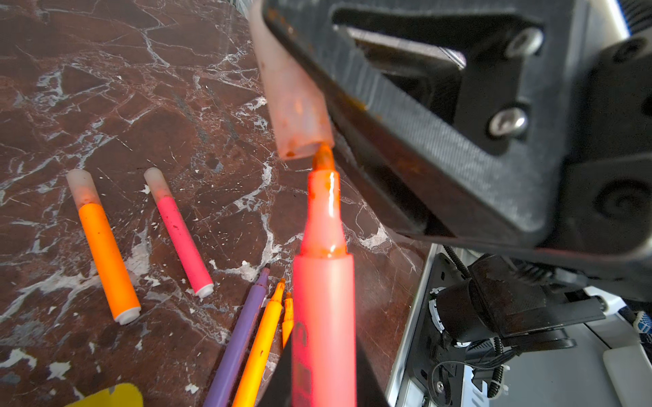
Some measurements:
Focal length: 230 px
If the robot picked up the purple pen seen at (220, 389), it would carry it to the pen cap seen at (80, 180) by moving it to the left in the frame.
To reach the purple pen seen at (220, 389), the orange pen seen at (112, 270) would have to move horizontally in the image, toward the right.
With the pink pen seen at (200, 278) as the reference, the pen cap seen at (80, 180) lies to the left in the picture.
The vertical direction in the picture that takes the pink pen seen at (200, 278) to the pen cap seen at (80, 180) is up.
